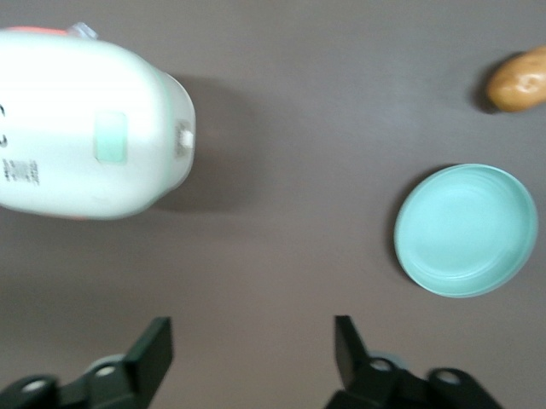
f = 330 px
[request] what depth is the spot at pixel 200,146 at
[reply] About 46.5 cm.
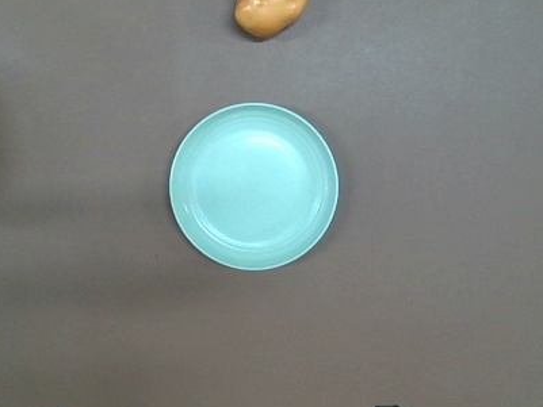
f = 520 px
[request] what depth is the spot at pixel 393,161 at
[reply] About 63.9 cm.
